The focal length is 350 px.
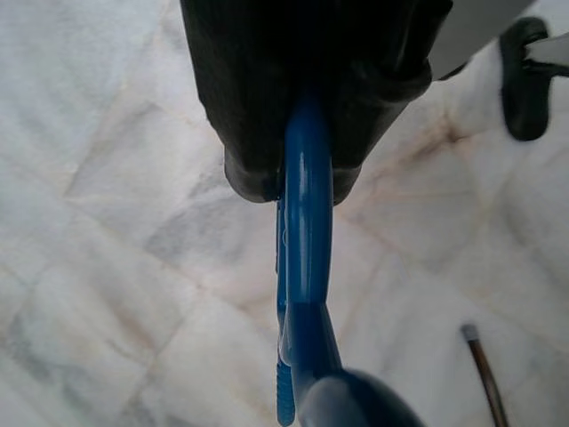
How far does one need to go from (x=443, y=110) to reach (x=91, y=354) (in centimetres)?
78.4

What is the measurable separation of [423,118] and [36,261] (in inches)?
29.48

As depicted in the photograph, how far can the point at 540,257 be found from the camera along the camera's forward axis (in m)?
0.61

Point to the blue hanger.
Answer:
[304, 268]

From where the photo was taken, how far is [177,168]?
2.067 ft

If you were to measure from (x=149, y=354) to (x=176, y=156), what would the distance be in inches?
14.92

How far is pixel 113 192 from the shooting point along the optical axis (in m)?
0.64

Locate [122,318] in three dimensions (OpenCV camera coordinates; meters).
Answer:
(-0.309, 0.194, 0.669)

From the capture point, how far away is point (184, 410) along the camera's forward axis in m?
0.68

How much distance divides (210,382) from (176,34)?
629 mm

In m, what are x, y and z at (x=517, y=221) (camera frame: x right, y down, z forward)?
(0.400, 0.012, 0.609)

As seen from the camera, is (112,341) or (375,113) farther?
(112,341)

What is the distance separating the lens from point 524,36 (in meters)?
0.56

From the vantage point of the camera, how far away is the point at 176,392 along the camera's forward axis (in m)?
0.68

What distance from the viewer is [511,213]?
0.61 meters

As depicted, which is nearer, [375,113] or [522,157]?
[375,113]

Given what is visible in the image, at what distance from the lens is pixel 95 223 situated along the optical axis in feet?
2.13
